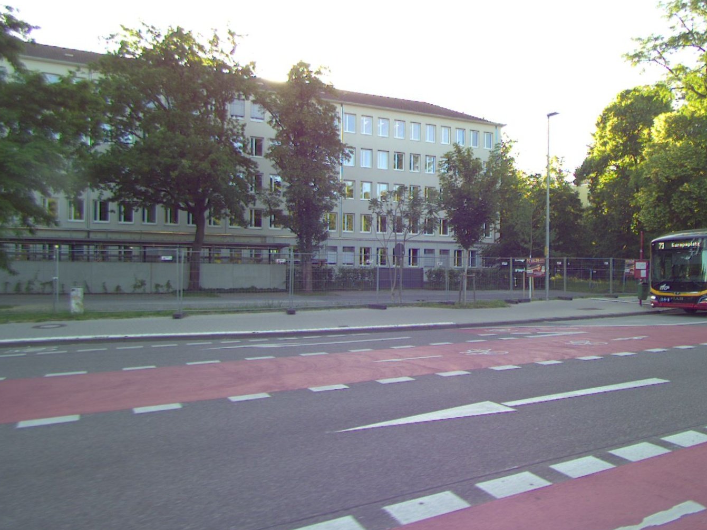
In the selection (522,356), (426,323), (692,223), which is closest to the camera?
(522,356)

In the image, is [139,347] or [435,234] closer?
[139,347]

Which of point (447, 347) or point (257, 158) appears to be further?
point (257, 158)

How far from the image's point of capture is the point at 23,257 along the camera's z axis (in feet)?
116

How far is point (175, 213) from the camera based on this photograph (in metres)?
47.4

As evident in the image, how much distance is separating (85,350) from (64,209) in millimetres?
39393

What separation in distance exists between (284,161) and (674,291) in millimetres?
25241

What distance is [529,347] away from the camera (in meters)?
9.55

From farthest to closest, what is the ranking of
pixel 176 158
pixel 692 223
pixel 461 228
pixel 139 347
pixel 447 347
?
pixel 692 223 > pixel 176 158 > pixel 461 228 > pixel 139 347 > pixel 447 347

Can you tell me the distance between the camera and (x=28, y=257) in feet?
116

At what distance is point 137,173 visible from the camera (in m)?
34.4

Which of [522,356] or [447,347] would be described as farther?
[447,347]

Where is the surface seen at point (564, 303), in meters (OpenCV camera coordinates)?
(8.67, 1.53, 20.65)

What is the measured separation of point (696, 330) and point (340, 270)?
31234 millimetres

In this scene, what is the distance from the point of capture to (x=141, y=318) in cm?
1520

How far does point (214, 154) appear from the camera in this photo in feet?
103

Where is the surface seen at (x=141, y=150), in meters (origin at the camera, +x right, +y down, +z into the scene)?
(-12.35, -6.45, 31.74)

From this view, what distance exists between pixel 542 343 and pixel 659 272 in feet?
42.9

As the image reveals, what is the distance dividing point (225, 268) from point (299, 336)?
28.0m

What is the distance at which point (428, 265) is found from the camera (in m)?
44.5

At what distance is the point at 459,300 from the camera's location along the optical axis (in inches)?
821

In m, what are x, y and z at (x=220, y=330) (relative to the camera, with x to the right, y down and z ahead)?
(-3.33, 1.59, 13.44)

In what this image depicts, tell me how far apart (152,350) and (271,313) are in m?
6.68
